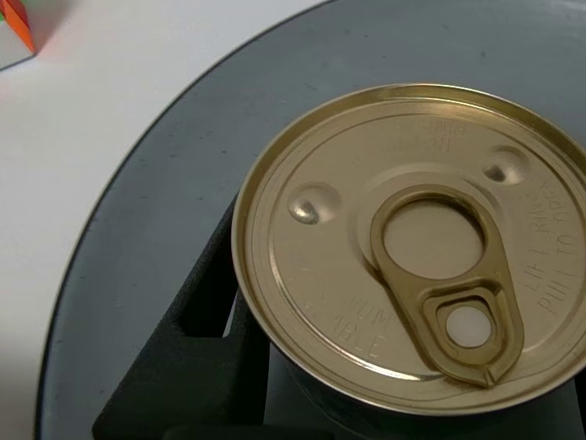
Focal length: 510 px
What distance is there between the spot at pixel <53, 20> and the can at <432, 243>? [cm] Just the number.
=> 22.2
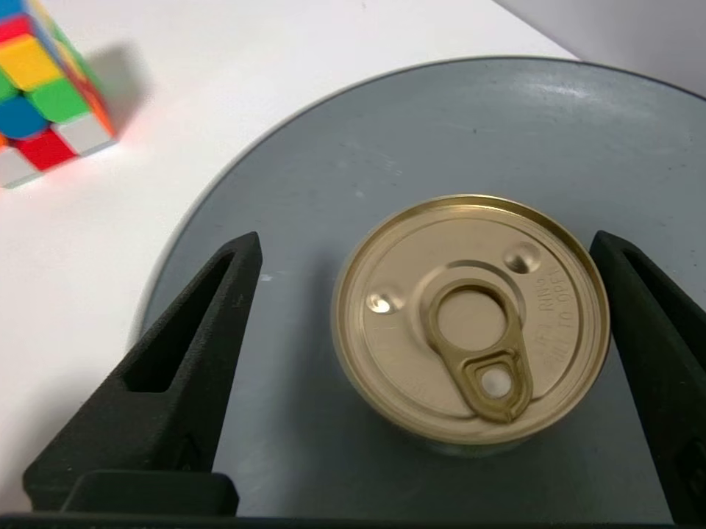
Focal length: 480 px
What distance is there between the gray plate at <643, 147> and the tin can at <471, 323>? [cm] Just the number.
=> 13.7
